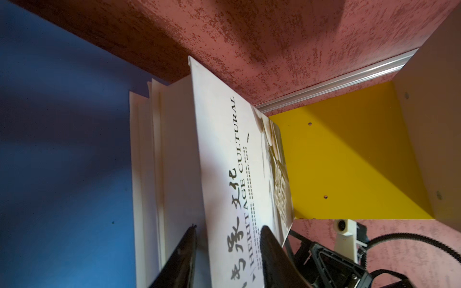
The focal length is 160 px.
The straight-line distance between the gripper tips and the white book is 2.7 cm.
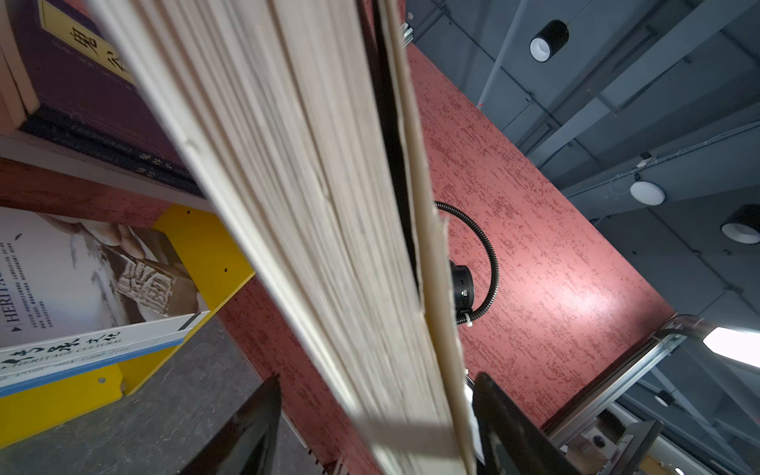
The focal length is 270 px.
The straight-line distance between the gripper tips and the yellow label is 31.6 cm.
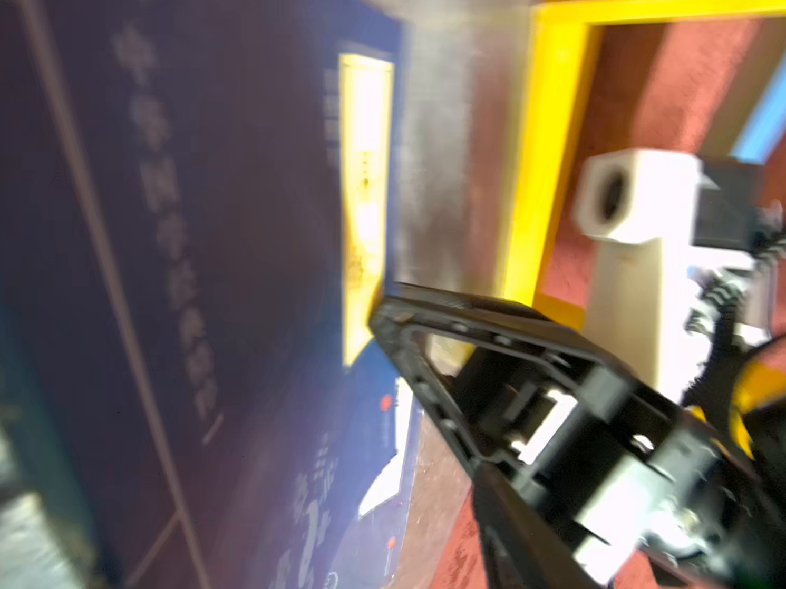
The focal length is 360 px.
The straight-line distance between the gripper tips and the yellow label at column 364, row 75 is 11.7 cm.
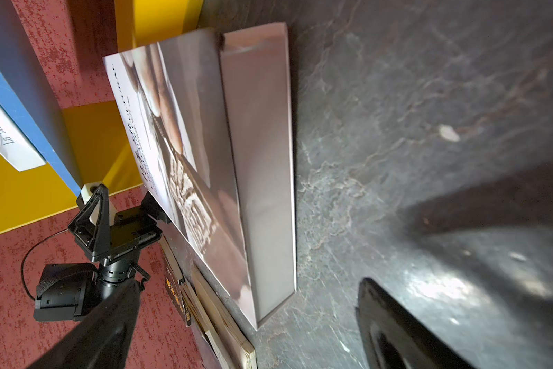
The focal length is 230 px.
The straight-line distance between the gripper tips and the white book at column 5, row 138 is 25.7 cm.
